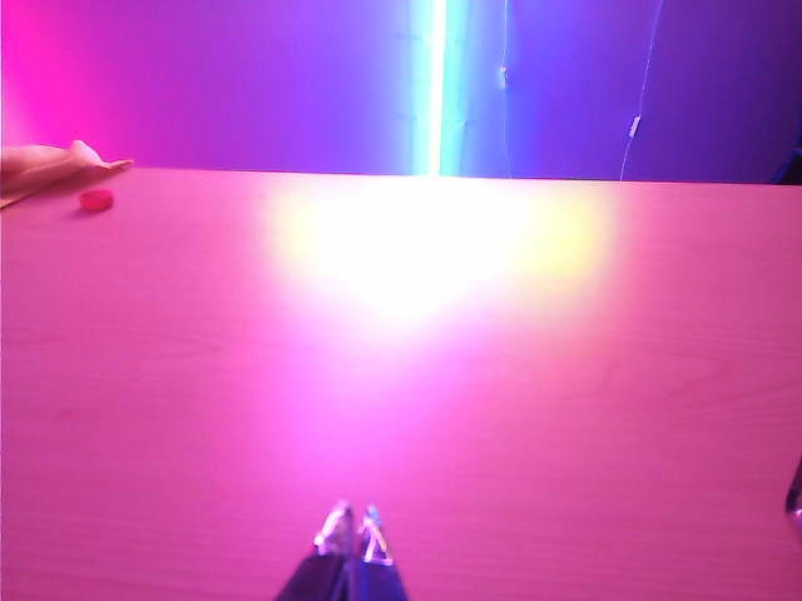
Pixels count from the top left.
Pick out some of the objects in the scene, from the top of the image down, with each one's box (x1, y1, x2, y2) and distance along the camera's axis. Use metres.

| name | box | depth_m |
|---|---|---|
| neon tube light | [427, 0, 447, 175] | 1.782 |
| crumpled brown paper bag | [0, 140, 133, 208] | 0.643 |
| red bottle cap | [79, 189, 114, 212] | 0.607 |

